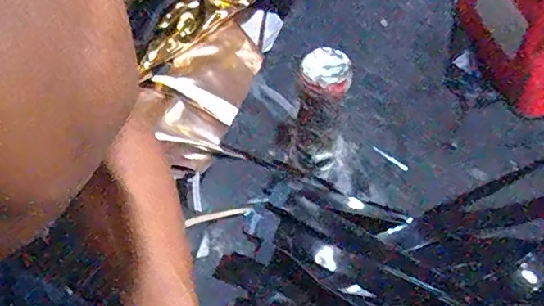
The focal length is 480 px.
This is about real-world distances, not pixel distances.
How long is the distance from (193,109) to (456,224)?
1.129ft

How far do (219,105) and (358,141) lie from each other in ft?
0.602

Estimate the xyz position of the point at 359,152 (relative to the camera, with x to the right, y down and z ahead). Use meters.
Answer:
(0.107, -0.001, 0.590)

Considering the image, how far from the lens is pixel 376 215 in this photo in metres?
0.548

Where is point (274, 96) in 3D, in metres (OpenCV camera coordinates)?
(0.004, -0.073, 0.623)

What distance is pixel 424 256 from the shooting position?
51.0cm

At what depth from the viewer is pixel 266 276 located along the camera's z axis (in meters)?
0.500

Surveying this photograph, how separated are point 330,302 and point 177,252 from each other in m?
0.197

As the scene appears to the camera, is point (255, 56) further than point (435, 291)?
Yes

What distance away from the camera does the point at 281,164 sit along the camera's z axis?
0.567m

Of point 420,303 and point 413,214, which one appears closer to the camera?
point 420,303

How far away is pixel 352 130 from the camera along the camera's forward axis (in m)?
0.600

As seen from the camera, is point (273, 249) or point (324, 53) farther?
point (273, 249)

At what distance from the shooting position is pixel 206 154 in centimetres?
58.3

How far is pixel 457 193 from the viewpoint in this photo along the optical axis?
0.562 metres

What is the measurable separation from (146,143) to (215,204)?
20.1cm

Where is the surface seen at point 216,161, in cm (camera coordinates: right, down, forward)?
(-6.6, 1.0, 57.8)

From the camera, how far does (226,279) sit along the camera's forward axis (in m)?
0.498

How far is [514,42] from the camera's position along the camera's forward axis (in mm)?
609

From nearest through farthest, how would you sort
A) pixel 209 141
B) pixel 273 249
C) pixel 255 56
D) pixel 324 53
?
pixel 324 53 → pixel 273 249 → pixel 209 141 → pixel 255 56

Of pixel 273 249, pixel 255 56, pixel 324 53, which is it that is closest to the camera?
pixel 324 53

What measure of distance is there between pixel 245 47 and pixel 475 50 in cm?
31.5

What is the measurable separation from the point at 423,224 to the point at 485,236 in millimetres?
66
